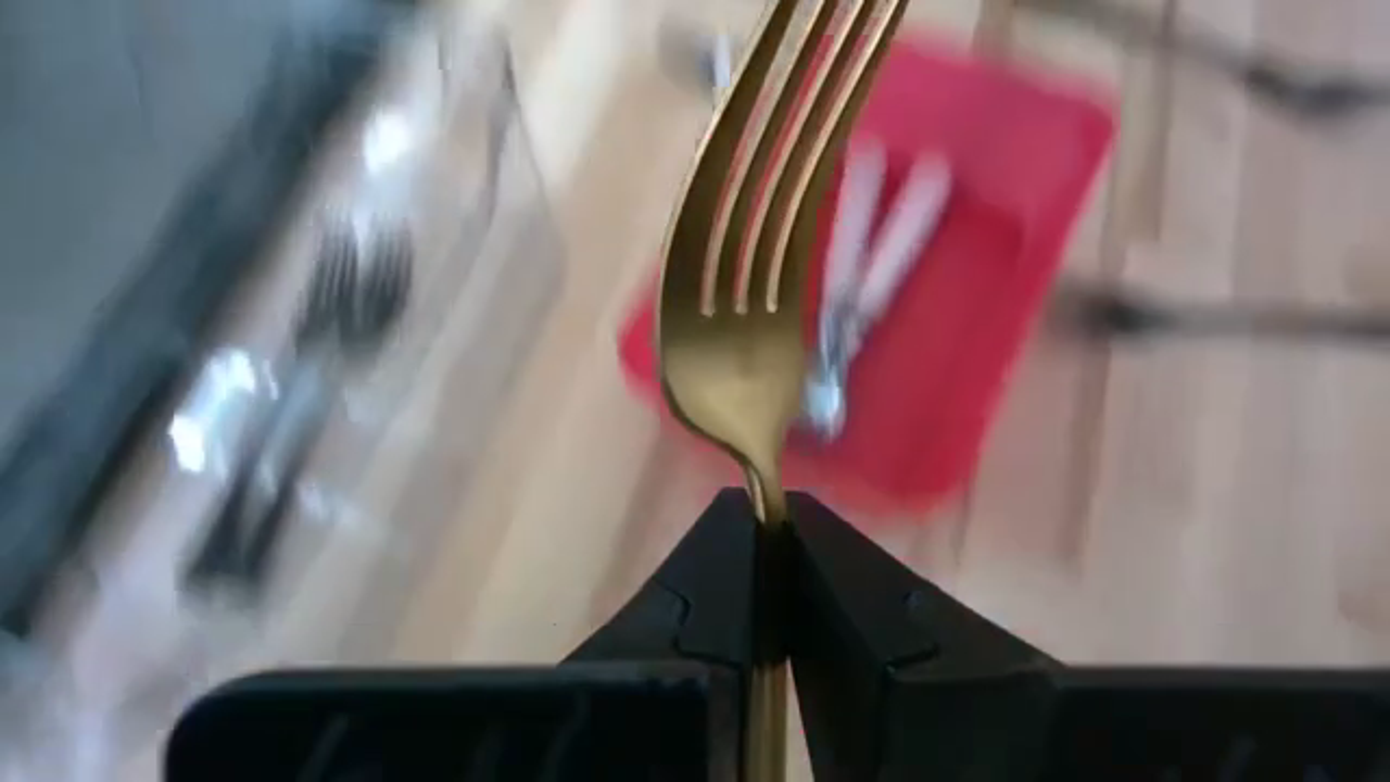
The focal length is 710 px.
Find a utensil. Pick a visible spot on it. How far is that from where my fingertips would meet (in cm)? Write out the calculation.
Where the fingertips would meet: pixel (766, 520), depth: about 11.0 cm
Utensil: pixel (359, 289), depth: about 33.5 cm
Ahead = object depth - fingertip depth = 33.5 - 11.0 = 22.5 cm
Right of the fingertips: about -17.4 cm
Down from the fingertips: about -7.0 cm
Total distance = sqrt(ahead^2 + right^2 + down^2) = sqrt(22.5^2 + (-17.4)^2 + (-7.0)^2) = 29.3 cm
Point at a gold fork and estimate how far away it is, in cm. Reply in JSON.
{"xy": [741, 242], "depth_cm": 9.9}
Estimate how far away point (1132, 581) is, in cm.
26.3
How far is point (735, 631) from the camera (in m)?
0.064
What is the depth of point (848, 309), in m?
0.304
